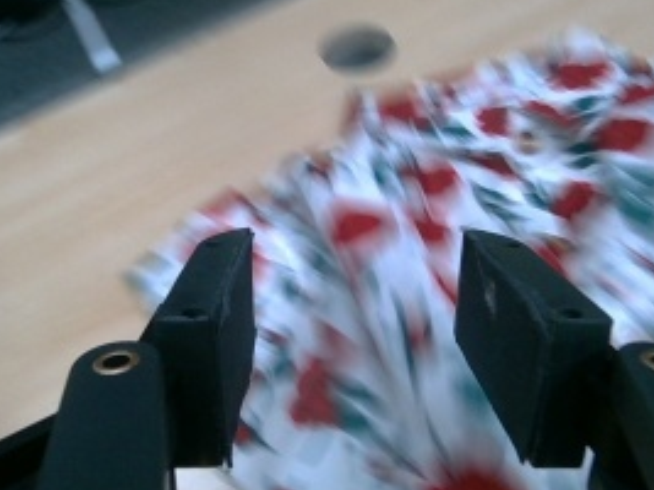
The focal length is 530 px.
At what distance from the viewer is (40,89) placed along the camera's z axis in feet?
4.566

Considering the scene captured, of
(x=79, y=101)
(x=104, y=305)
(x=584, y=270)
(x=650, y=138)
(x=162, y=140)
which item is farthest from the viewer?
(x=79, y=101)

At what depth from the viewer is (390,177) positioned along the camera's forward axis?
0.249 m

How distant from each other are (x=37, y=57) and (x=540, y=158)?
1.606 m

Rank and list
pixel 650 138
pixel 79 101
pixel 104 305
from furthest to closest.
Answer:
1. pixel 79 101
2. pixel 104 305
3. pixel 650 138

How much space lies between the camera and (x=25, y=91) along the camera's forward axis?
1394mm

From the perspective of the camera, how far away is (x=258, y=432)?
0.670 ft

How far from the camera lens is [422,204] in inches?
9.34

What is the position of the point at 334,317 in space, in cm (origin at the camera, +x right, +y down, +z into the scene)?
(0.3, 3.0, 22.2)

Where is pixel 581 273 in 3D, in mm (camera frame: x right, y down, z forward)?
(99, 11, 211)

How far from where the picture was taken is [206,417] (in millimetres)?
76

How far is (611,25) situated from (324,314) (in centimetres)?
26.7

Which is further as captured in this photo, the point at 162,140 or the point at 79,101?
the point at 79,101

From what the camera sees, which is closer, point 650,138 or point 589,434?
point 589,434

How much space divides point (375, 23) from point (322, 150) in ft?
0.394

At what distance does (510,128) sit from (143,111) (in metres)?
0.222

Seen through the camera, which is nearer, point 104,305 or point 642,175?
point 642,175

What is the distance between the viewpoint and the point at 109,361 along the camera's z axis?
6.8cm

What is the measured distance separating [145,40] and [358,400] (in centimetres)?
148.5

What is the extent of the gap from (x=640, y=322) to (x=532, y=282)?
0.136 metres

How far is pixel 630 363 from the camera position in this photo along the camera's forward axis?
68 mm

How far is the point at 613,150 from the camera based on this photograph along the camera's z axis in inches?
9.45

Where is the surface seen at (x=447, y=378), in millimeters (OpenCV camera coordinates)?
(40, 45, 181)
